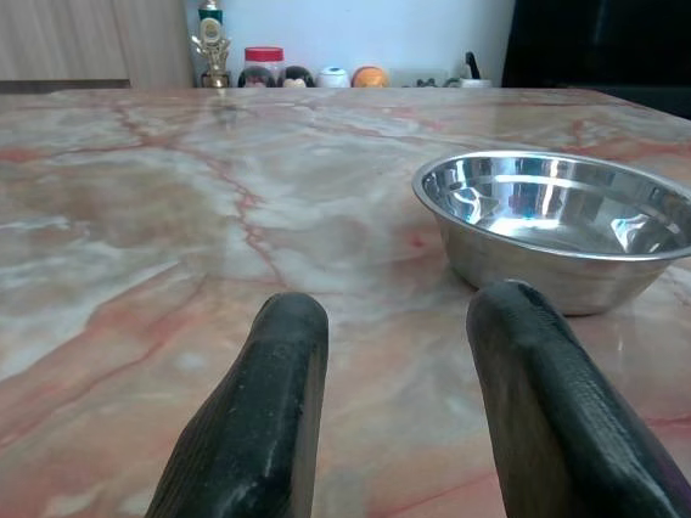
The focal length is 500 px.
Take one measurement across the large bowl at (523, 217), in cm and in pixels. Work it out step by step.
True span ≈ 12.6 cm
Edges: (412, 183), (669, 262)
Apparent span = √((669 - 412)² + (262 - 183)²) = 269 px
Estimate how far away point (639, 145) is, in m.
0.55
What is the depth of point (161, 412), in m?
0.19
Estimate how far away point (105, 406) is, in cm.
19.0
